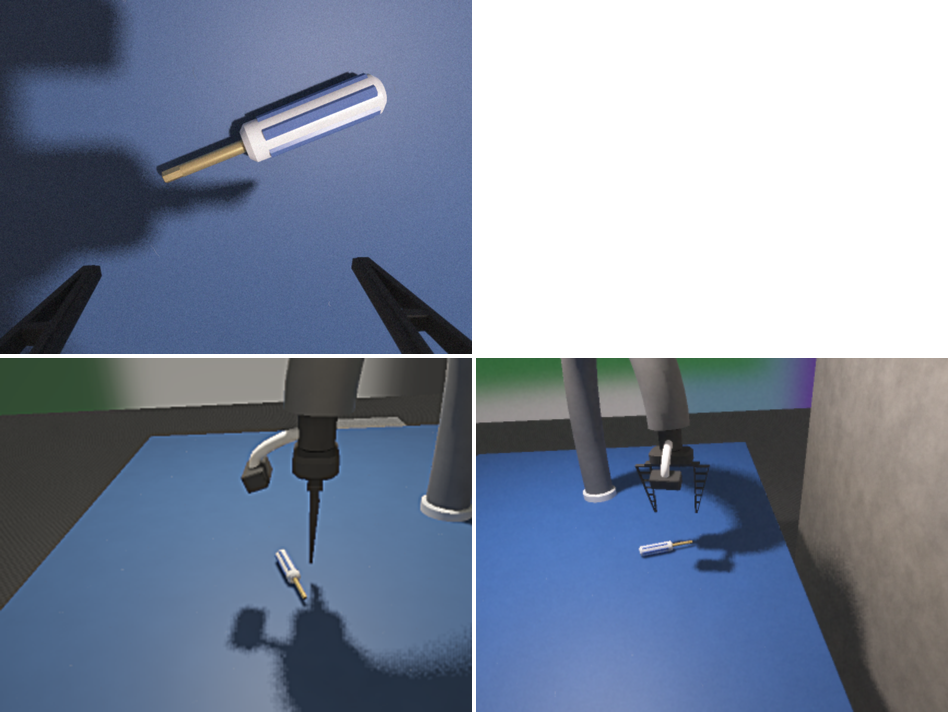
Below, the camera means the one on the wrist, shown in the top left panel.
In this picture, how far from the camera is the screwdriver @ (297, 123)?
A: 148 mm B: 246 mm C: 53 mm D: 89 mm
A: 148 mm
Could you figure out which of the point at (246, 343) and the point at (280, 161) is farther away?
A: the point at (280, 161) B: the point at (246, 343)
B: the point at (246, 343)
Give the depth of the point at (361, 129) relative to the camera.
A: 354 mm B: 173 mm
B: 173 mm
